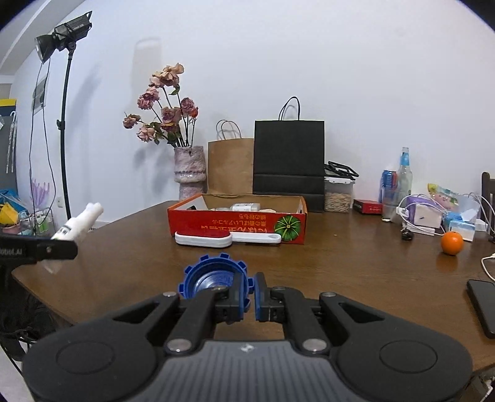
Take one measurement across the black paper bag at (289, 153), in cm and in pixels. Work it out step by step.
Real span ~ 25.1 cm
Endpoints: (253, 153), (324, 154)
Span in the image = sqrt((324 - 253)**2 + (154 - 153)**2) = 71 px
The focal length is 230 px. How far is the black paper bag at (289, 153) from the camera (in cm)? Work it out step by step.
Distance = focal length * real span / span in the image = 230 * 25.1 / 71 = 81.3 cm
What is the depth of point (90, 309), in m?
0.260
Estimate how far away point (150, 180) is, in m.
1.083
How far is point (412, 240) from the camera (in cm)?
50.2
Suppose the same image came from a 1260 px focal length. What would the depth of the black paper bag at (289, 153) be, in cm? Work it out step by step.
Distance = focal length * real span / span in the image = 1260 * 25.1 / 71 = 445.4 cm
